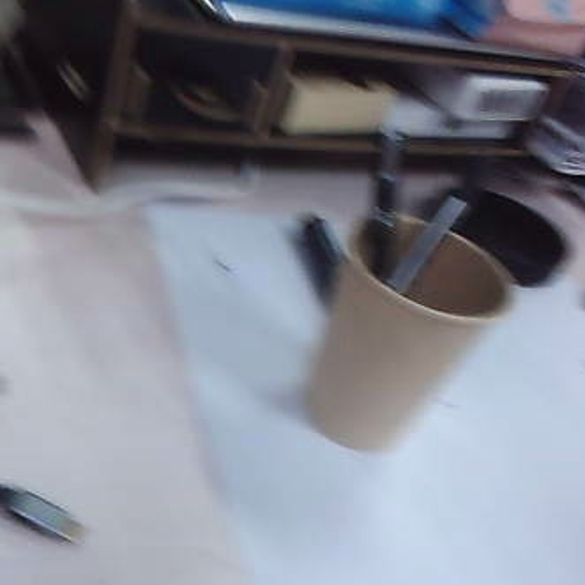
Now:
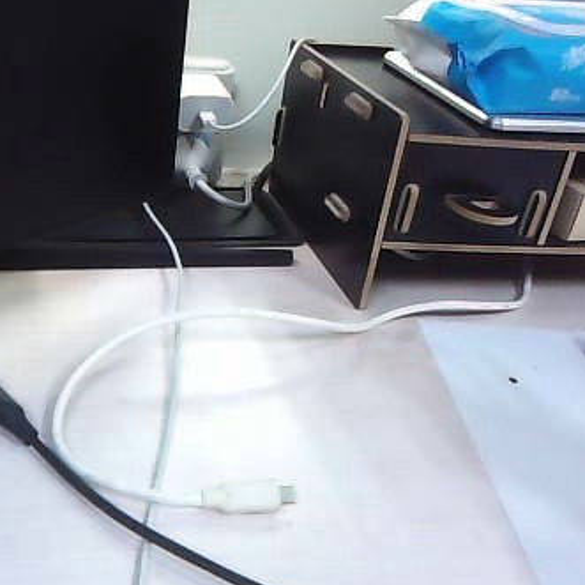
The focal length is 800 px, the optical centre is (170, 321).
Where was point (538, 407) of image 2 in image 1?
[240, 291]
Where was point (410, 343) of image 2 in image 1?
[137, 230]
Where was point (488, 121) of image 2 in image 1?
[214, 10]
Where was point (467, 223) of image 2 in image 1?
[192, 113]
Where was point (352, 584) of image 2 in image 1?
[48, 463]
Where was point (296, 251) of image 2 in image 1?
[37, 126]
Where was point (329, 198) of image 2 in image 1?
[66, 73]
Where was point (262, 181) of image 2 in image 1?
[8, 42]
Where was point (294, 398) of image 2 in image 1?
[16, 284]
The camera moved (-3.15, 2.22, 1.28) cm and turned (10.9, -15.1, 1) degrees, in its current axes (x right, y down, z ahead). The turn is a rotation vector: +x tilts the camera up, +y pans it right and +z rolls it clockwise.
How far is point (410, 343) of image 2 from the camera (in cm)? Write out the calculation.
Same point in image 1: (137, 230)
Lens distortion: small
With the camera's turn undone = (137, 230) rotated by (-10.9, 15.1, -1) degrees = (351, 382)
Disparity in x = 351 - 410 = -59 px
Pixels from centre = 351 - 170 = 181 px
Depth = (focal length * move right - pixels from centre * move ahead) / disparity = (800 * (-3.15) - 181 * 1.28) / (-59) = (-2520 - 231.68) / (-59) = -2751.68 / (-59) = 46.6 cm
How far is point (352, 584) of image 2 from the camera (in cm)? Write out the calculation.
Same point in image 1: (48, 463)
Lens distortion: small
With the camera's turn undone = (48, 463) rotated by (-10.9, 15.1, -1) degrees = (264, 628)
Disparity in x = 264 - 352 = -88 px
Pixels from centre = 264 - 170 = 94 px
Depth = (focal length * move right - pixels from centre * move ahead) / disparity = (800 * (-3.15) - 94 * 1.28) / (-88) = (-2520 - 120.32) / (-88) = -2640.32 / (-88) = 30.0 cm
